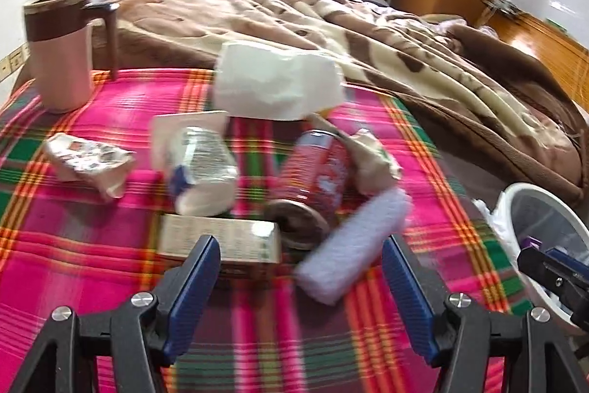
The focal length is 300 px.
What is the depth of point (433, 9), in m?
1.721
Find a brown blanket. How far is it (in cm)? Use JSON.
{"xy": [475, 91], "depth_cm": 70.7}
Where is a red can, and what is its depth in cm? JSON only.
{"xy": [305, 196], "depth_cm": 19.0}
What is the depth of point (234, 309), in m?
0.170
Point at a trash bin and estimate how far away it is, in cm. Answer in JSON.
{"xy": [526, 210], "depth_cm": 36.9}
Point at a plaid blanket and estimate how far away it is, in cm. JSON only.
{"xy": [278, 374], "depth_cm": 14.3}
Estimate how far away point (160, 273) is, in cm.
17.4
